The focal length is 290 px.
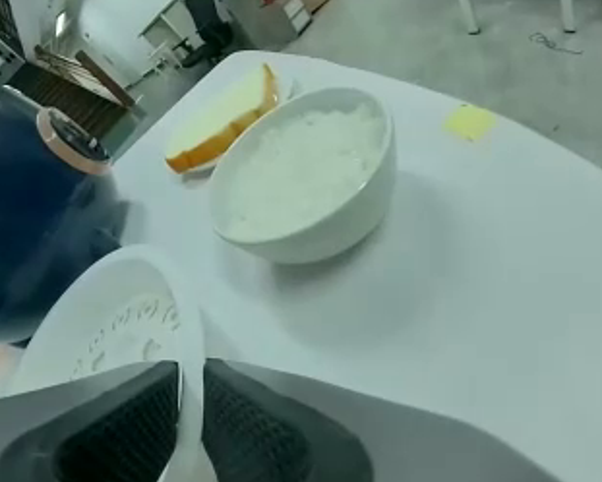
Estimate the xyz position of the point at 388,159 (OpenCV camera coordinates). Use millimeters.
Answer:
(35, -30, 116)

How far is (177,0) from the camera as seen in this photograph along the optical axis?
105.33 inches

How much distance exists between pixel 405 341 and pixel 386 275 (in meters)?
0.03

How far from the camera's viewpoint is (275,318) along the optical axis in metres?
0.15

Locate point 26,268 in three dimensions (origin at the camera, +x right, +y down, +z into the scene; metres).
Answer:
(-0.225, 0.029, 0.173)

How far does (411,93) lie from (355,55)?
1.97 metres

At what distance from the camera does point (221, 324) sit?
0.522ft

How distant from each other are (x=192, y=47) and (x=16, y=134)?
3.49 metres

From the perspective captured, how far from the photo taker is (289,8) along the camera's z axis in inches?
87.65

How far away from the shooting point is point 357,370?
0.12 meters

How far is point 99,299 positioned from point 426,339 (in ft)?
0.60

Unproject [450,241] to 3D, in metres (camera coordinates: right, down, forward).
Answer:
(0.065, 0.001, 0.130)

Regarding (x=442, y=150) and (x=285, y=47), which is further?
(x=285, y=47)

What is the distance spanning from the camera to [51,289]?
0.648 feet

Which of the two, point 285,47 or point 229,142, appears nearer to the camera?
point 229,142

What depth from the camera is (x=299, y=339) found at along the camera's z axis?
13.6 centimetres

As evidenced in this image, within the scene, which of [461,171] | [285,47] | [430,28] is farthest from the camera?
[285,47]

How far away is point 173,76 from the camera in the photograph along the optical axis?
320.6cm

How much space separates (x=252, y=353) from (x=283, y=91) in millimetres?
221

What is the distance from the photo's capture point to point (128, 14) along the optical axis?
10.440 ft

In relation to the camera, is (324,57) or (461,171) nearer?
(461,171)

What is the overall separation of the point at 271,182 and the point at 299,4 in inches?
118.46

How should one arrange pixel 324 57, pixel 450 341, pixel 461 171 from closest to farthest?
pixel 450 341 → pixel 461 171 → pixel 324 57
